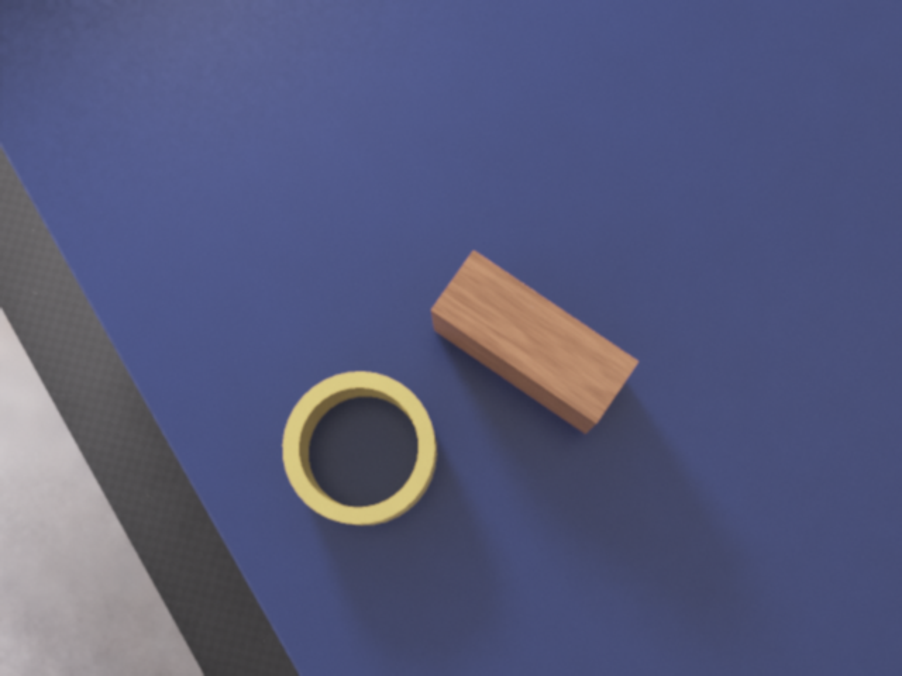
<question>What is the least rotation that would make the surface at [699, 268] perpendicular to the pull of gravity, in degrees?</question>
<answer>0</answer>
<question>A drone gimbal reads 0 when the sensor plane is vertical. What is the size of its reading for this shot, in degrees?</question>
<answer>81</answer>
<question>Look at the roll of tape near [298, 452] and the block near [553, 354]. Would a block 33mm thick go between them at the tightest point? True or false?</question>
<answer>True</answer>
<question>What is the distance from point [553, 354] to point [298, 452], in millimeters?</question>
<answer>172</answer>
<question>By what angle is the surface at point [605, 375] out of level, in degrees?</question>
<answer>0</answer>
